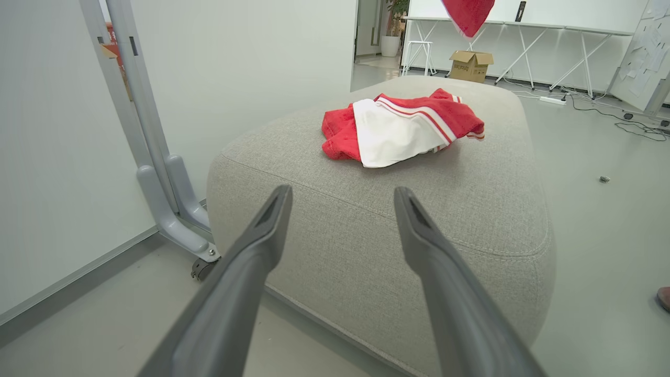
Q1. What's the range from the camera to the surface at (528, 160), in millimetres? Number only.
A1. 438

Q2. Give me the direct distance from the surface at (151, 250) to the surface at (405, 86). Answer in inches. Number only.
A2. 35.7

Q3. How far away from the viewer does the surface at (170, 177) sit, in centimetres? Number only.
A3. 63.7

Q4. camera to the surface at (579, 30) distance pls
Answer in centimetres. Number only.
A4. 251.8

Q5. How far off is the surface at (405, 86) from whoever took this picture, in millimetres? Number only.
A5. 870

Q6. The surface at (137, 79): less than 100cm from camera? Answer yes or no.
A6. yes

